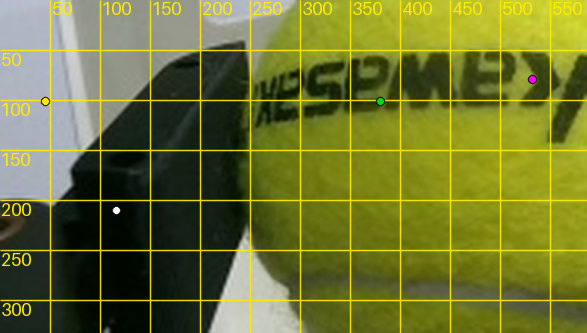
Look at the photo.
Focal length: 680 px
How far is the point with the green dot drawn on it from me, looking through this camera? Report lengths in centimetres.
approx. 8 cm
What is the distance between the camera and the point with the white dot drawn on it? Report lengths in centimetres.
approx. 8 cm
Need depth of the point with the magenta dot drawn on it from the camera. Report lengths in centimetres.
approx. 7 cm
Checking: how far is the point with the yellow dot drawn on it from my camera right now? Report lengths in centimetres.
approx. 27 cm
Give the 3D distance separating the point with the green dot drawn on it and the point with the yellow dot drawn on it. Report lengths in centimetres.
approx. 22 cm
